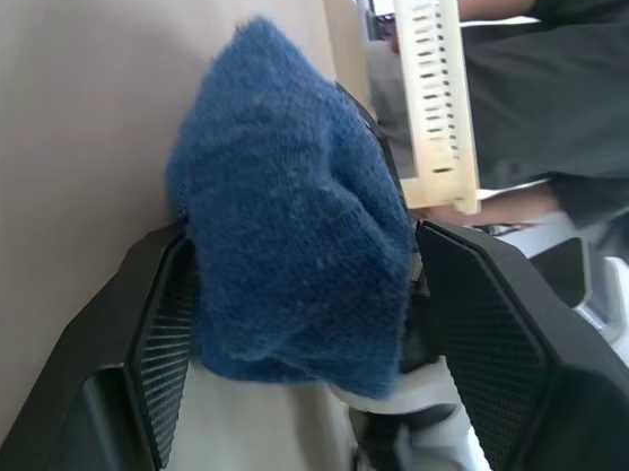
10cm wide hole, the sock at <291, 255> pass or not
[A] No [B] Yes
[B]
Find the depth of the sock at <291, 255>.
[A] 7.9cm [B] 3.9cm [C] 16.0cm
[A]
